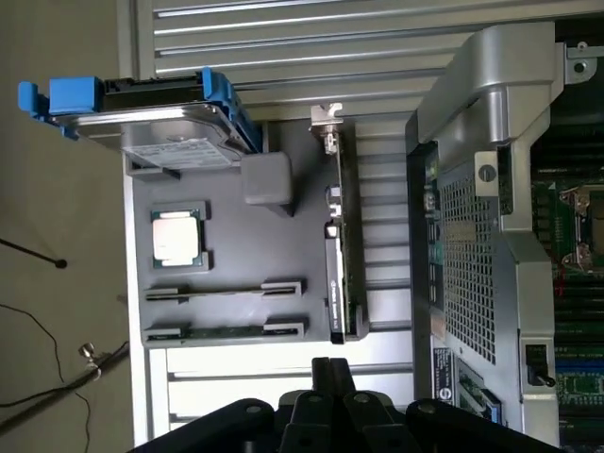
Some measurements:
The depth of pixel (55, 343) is 125.5 cm.
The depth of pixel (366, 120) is 35.7 cm.
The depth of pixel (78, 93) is 20.7 cm.
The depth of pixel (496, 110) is 18.8 cm.
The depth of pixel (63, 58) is 129.9 cm.
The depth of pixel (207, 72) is 19.7 cm.
